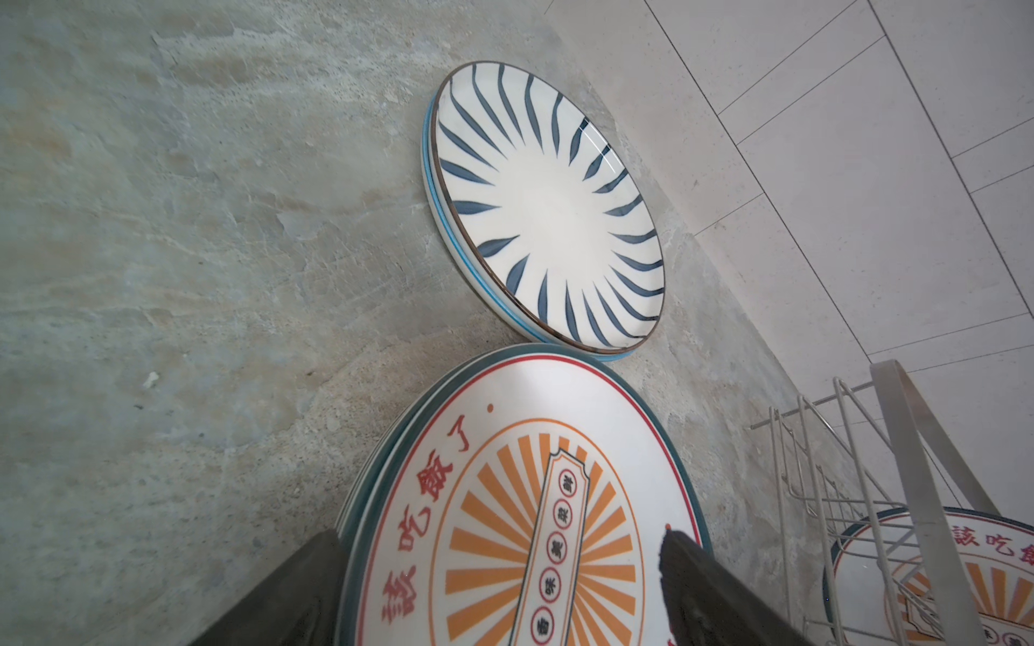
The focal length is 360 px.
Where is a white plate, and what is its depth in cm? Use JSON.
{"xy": [543, 200], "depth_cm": 24.7}
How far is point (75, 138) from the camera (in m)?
0.13
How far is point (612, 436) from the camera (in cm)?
18.9
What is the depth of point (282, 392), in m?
0.14
